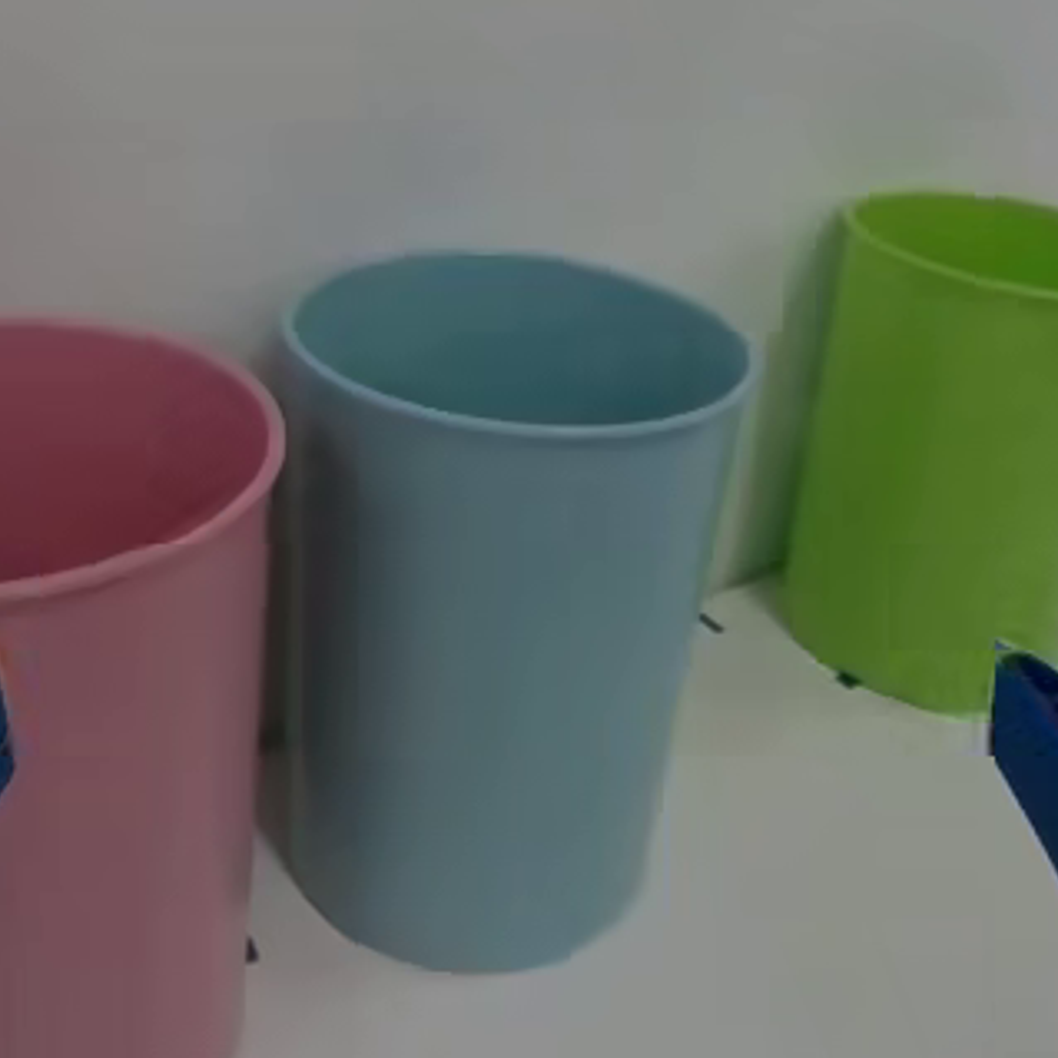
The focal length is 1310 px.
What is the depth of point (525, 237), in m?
0.556
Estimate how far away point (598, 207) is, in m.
0.573
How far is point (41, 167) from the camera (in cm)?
43.1
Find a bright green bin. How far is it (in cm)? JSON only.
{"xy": [983, 429], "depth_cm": 58.9}
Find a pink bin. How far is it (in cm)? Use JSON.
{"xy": [94, 863], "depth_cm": 32.9}
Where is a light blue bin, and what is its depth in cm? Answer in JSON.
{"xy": [499, 628], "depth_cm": 41.5}
